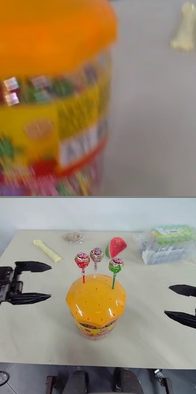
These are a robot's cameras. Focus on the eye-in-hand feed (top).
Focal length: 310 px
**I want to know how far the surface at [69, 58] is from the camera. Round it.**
The distance between the lens and the surface at [69, 58] is 7 inches.

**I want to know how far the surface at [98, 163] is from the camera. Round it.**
The distance between the lens and the surface at [98, 163] is 11 inches.

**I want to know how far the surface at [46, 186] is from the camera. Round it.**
The distance between the lens and the surface at [46, 186] is 10 inches.

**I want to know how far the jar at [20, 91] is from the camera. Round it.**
The distance between the lens and the jar at [20, 91] is 8 inches.

